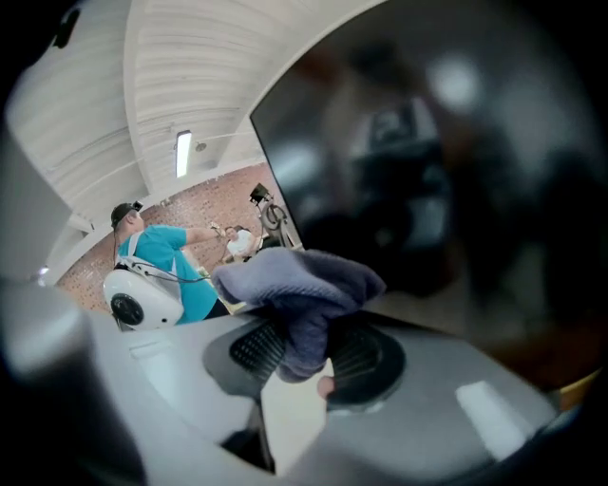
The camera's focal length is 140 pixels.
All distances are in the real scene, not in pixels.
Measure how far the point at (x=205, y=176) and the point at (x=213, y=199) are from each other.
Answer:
64 cm
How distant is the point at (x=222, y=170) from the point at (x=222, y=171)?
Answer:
3 cm
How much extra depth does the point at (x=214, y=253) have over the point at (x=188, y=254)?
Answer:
43 cm
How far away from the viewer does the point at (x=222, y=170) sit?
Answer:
321 cm
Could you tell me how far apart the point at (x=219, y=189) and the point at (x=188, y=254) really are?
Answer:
174 cm
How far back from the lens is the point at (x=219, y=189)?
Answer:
318 cm
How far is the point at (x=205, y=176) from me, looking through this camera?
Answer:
294 cm
